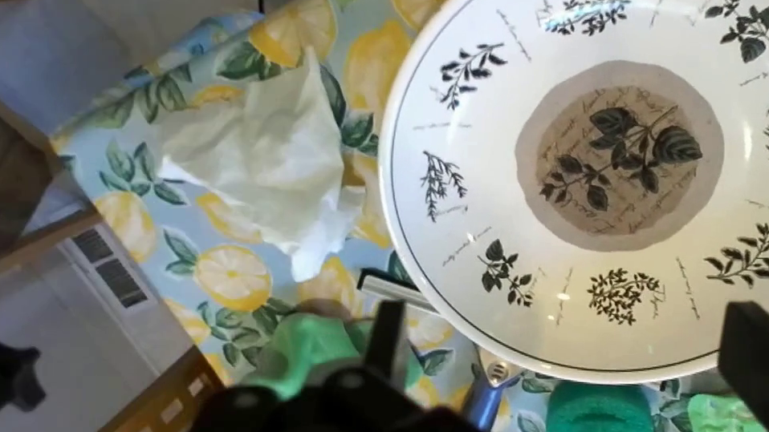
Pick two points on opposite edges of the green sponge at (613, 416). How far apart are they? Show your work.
True span ≈ 9.4 cm
Edges: (546, 415), (652, 417)
Span in pixels = √((652 − 546)² + (417 − 415)²) = 106 px
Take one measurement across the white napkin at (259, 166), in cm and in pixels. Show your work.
True span ≈ 16.2 cm
Edges: (230, 99), (310, 279)
Span in pixels = √((310 − 230)² + (279 − 99)²) = 197 px
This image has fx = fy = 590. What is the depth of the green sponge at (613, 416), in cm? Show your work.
Depth = focal length × true span ÷ span in pixels = 590 × 9.4 ÷ 106 = 52.3 cm
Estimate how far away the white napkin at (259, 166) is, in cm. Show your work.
Depth = focal length × true span ÷ span in pixels = 590 × 16.2 ÷ 197 = 48.5 cm
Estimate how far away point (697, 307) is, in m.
0.465
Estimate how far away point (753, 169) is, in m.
0.426
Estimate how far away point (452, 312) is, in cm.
46.5
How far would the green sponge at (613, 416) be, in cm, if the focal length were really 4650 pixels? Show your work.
Depth = focal length × true span ÷ span in pixels = 4650 × 9.4 ÷ 106 = 412.4 cm
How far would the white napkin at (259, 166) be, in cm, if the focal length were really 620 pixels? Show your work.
Depth = focal length × true span ÷ span in pixels = 620 × 16.2 ÷ 197 = 51.0 cm
